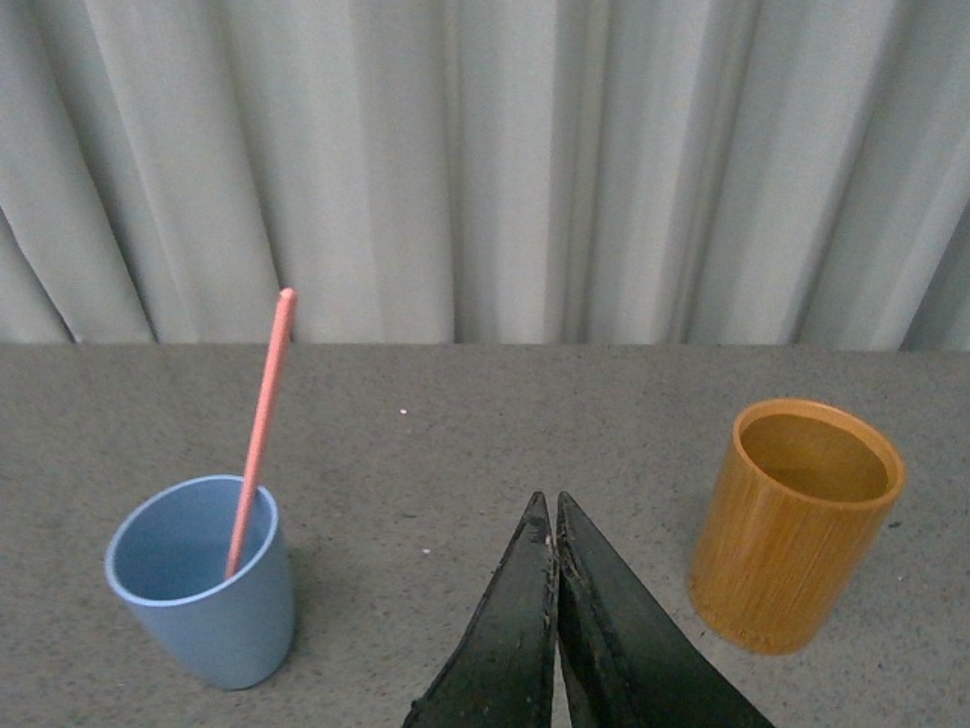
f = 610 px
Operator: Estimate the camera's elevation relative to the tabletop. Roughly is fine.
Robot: Approximately 339 mm
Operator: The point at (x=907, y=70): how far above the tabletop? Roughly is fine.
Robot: Approximately 252 mm
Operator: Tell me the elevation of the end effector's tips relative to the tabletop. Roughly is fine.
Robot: Approximately 263 mm
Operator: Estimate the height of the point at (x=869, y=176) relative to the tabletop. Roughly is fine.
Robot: Approximately 162 mm
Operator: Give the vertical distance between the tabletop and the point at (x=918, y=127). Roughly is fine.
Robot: Approximately 210 mm
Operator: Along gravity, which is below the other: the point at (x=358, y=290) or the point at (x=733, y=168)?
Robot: The point at (x=358, y=290)
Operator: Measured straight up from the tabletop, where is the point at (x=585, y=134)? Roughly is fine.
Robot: Approximately 198 mm
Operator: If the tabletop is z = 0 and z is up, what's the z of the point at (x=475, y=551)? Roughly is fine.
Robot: Approximately 0 mm
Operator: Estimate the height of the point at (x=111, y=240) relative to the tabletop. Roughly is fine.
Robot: Approximately 110 mm
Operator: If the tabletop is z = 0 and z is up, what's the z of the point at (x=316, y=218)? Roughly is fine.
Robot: Approximately 130 mm
